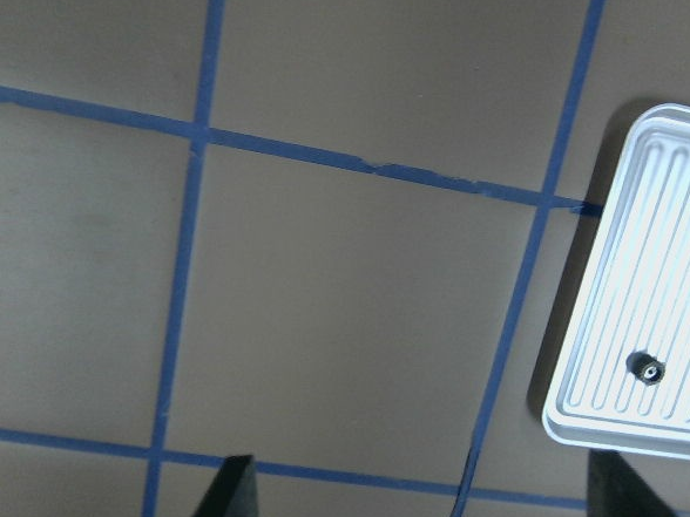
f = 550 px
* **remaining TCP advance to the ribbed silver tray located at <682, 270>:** 25.4 centimetres
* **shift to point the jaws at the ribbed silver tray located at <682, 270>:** right by 21.6 centimetres; up by 2.9 centimetres
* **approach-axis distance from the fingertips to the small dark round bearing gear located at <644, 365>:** 25.3 centimetres
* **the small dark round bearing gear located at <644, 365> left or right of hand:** right
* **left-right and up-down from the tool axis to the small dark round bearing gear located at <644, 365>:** right by 19.1 centimetres; down by 4.4 centimetres
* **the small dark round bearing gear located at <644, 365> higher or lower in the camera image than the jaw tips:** higher
